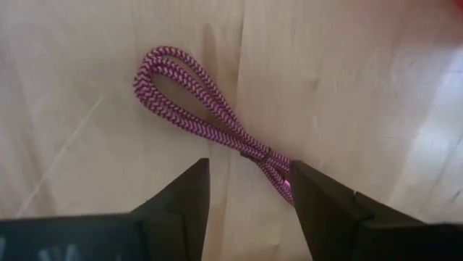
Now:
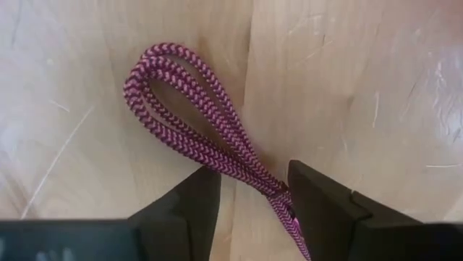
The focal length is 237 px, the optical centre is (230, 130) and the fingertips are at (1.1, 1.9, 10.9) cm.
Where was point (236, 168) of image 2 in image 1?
[229, 138]
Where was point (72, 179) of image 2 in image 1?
[86, 152]
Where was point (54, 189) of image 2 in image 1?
[68, 163]
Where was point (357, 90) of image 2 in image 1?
[320, 74]
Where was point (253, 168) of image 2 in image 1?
[242, 137]
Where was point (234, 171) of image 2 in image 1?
[227, 140]
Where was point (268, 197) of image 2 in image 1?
[258, 163]
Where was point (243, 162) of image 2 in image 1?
[233, 132]
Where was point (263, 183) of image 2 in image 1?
[253, 148]
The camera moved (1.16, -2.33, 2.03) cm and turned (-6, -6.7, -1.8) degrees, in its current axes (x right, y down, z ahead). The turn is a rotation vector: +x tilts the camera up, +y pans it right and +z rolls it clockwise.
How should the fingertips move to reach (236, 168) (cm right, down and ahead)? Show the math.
In image 1: (229, 138)
Lens distortion: small
Corrected for the turn = (229, 138) rotated by (6, 6.7, 1.8) degrees = (257, 114)
Shift in y = 114 - 168 = -54 px
Pixels from centre = 114 - 130 = -16 px
Depth = (focal length * move down - pixels from centre * move ahead) / shift = (237 * (-2.33) - (-16) * 2.03) / (-54) = (-552.21 - (-32.48)) / (-54) = -519.73 / (-54) = 9.6 cm
Right of the camera = (x - centre x) * depth / focal length = (236 - 230) * 9.6 / 237 = 0.2 cm
Down from the camera = (y - centre y) * depth / focal length = (168 - 130) * 9.6 / 237 = 1.5 cm
From the fingertips = (right, down, depth) - fingertips = (0.2, 1.5, 9.6) - (1.1, 1.9, 10.9) = (-0.9, -0.4, -1.3) cm
Between the fingers? yes
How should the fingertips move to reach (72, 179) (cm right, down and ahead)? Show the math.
In image 1: (86, 152)
Lens distortion: small
Corrected for the turn = (86, 152) rotated by (6, 6.7, 1.8) degrees = (122, 123)
Shift in y = 123 - 179 = -56 px
Pixels from centre = 123 - 130 = -7 px
Depth = (focal length * move down - pixels from centre * move ahead) / shift = (237 * (-2.33) - (-7) * 2.03) / (-56) = (-552.21 - (-14.21)) / (-56) = -538 / (-56) = 9.6 cm
Right of the camera = (x - centre x) * depth / focal length = (72 - 230) * 9.6 / 237 = -6.4 cm
Down from the camera = (y - centre y) * depth / focal length = (179 - 130) * 9.6 / 237 = 2.0 cm
From the fingertips = (right, down, depth) - fingertips = (-6.4, 2.0, 9.6) - (1.1, 1.9, 10.9) = (-7.5, 0.1, -1.3) cm
Between the fingers? no
